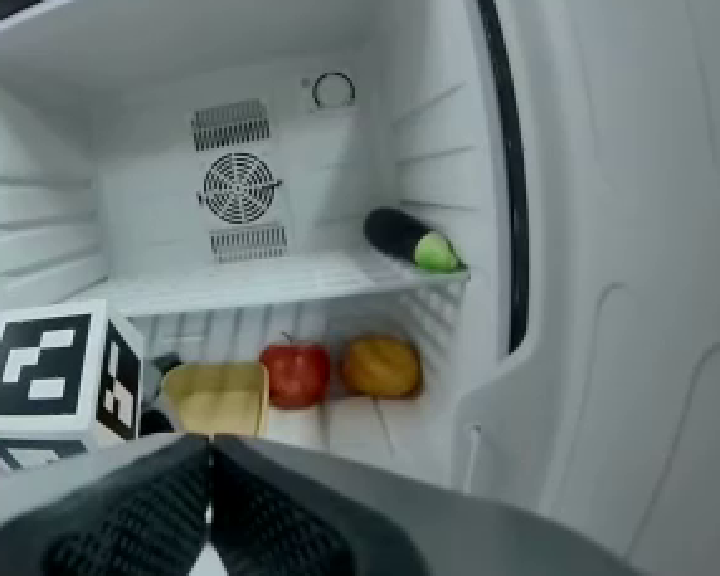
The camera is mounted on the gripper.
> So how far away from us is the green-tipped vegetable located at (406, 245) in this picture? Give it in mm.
About 325 mm from the camera.
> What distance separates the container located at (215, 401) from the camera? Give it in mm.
It's about 401 mm away.
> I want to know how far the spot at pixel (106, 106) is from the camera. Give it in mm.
Estimated at 342 mm.
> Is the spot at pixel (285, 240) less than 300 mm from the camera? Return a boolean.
False
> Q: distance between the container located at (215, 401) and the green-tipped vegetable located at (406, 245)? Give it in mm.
It's about 267 mm.
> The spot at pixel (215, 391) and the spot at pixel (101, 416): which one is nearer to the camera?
It looks like the spot at pixel (101, 416) is nearer.
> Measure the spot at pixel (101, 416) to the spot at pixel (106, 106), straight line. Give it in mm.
I'd say 388 mm.
